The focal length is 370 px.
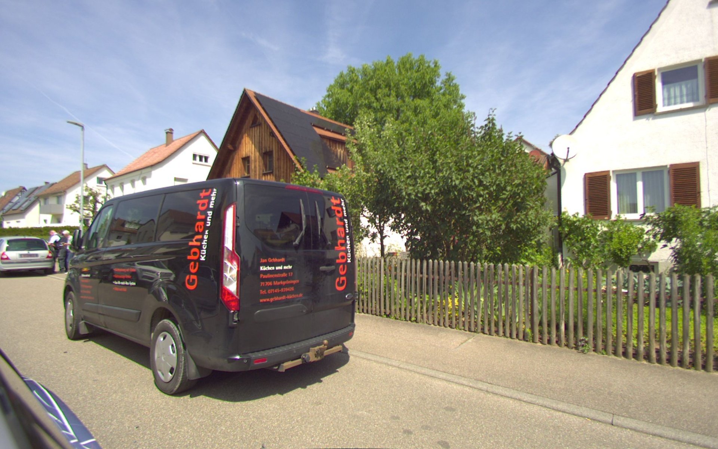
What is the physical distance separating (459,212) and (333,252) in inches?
132

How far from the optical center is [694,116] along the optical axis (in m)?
9.87

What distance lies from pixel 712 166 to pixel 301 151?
615 inches

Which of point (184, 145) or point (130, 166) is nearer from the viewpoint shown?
point (184, 145)

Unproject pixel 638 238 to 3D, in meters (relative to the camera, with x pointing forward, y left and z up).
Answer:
(9.30, -7.11, -0.36)

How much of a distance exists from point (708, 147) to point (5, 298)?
1803cm

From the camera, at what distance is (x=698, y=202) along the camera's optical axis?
975 centimetres

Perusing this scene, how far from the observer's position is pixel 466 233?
20.6 feet

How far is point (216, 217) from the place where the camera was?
319cm

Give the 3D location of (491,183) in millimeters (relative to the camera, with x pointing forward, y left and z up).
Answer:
(6062, -2236, 620)

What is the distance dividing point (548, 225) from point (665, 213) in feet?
15.9

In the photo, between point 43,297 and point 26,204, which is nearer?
point 43,297

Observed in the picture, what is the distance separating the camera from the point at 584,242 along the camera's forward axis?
1139 cm

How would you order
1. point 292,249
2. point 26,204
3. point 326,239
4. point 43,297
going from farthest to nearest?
1. point 26,204
2. point 43,297
3. point 326,239
4. point 292,249

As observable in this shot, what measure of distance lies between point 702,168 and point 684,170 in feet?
1.10

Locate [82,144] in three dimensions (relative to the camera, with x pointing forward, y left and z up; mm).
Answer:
(16585, 12031, 3410)

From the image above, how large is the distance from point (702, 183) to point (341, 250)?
35.6ft

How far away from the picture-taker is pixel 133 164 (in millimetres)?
39598

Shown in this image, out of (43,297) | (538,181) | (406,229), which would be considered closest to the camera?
(538,181)

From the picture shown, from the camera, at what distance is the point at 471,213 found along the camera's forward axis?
5974mm

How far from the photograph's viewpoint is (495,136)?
6.86m

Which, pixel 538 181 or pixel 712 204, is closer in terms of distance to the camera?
pixel 538 181

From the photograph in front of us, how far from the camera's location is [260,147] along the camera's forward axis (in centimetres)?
2153
